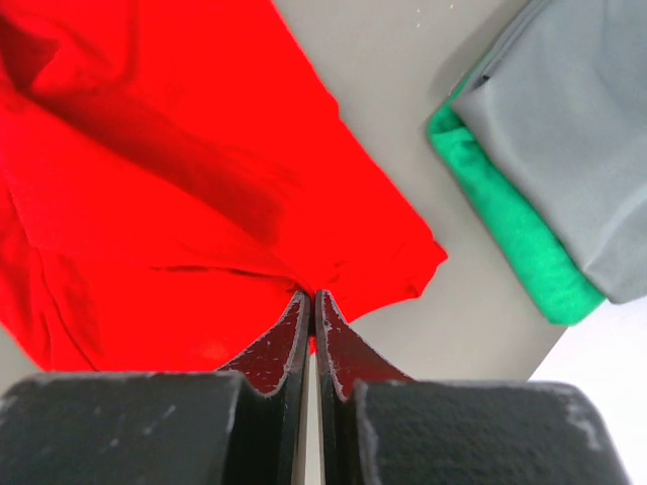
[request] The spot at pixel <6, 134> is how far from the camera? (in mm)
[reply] 188
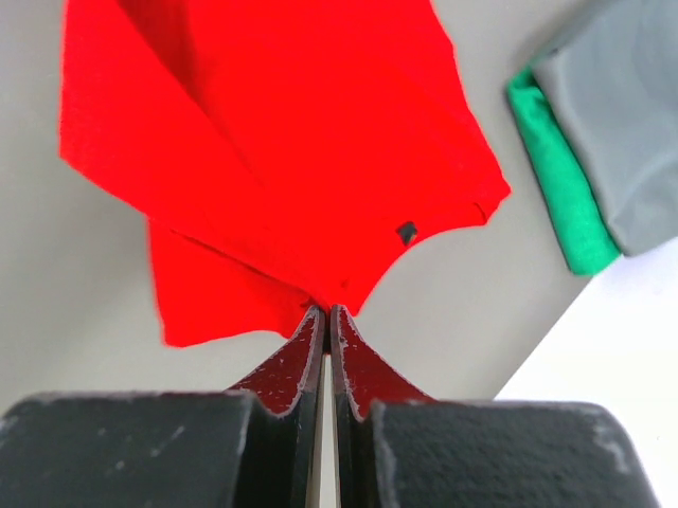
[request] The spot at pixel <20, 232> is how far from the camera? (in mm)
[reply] 246
